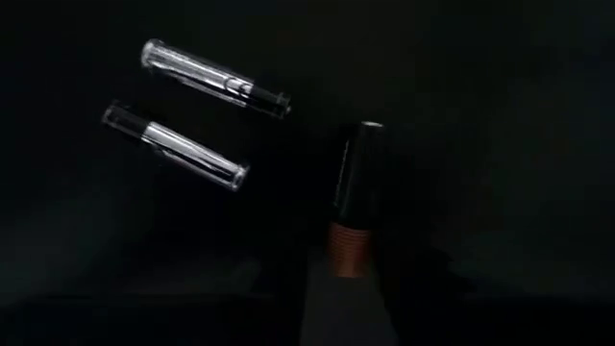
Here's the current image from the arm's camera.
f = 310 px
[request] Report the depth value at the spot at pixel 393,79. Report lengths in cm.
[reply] Approximately 9.5 cm.
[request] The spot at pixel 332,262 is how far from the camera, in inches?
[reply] Approximately 3.6 in.
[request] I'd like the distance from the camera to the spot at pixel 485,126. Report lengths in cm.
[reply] Approximately 10.0 cm.
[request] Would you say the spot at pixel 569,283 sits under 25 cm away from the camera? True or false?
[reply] True.
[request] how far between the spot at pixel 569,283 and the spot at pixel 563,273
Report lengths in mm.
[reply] Approximately 5 mm.
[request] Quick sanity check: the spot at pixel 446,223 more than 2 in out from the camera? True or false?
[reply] True.
